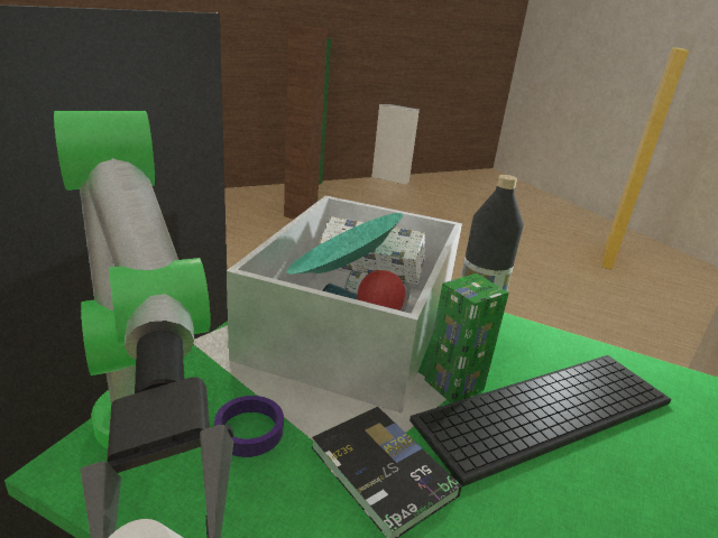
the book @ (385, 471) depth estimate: 672 millimetres
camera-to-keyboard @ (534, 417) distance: 792 millimetres
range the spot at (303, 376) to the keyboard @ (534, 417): 361 millimetres
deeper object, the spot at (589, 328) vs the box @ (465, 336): the spot at (589, 328)
